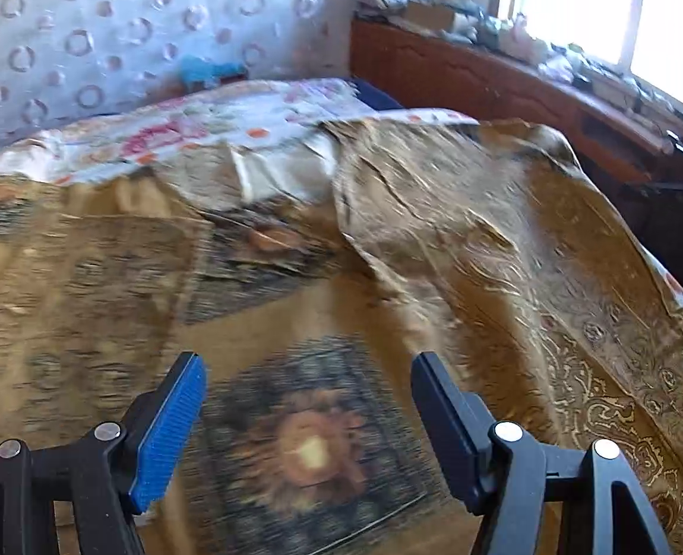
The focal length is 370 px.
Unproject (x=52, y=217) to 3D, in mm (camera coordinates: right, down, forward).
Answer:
(-202, -42, 196)

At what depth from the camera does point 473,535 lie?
11.3cm

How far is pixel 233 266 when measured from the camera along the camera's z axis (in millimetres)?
199

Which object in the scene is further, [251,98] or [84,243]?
[251,98]

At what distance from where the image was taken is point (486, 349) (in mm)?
174

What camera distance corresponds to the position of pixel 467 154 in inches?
13.74

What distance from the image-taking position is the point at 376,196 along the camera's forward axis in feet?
0.867

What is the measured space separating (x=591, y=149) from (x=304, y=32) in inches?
61.91

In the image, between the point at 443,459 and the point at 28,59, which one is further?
the point at 28,59

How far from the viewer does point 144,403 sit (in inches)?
3.10

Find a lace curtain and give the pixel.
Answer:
[109,18]

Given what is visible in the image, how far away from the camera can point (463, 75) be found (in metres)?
1.373

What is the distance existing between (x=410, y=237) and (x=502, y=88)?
1.389 m

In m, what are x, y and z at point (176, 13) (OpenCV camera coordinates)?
(-0.788, -1.320, 1.336)

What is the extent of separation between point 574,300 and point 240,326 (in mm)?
215

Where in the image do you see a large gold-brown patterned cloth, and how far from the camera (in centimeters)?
(436, 250), 22.3 centimeters

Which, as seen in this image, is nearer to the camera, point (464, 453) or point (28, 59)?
point (464, 453)

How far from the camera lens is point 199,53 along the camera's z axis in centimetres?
154.2

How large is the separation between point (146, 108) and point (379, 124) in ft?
3.540
